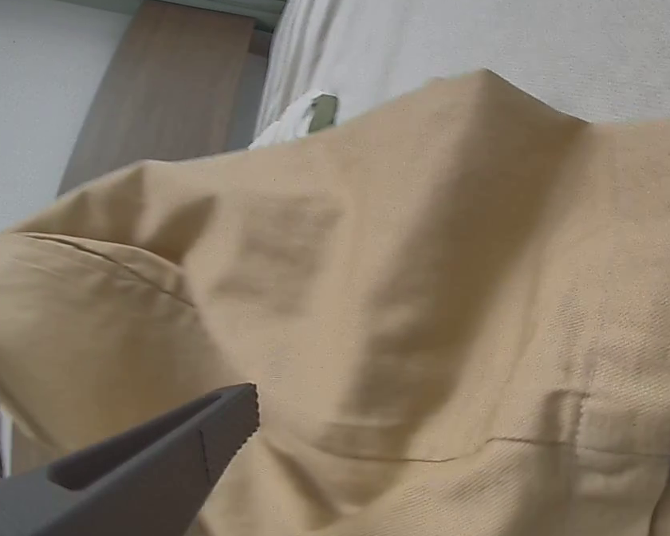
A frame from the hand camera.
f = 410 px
> How far is the spot at pixel x=669, y=79 from where the picture was taken (millimetres)?
88
> Along the camera's optical axis, how much farther is the spot at pixel x=171, y=14 than the spot at pixel x=333, y=21 (millimetres)?
685
> the depth at the spot at pixel x=114, y=31 (millimetres)?
1201
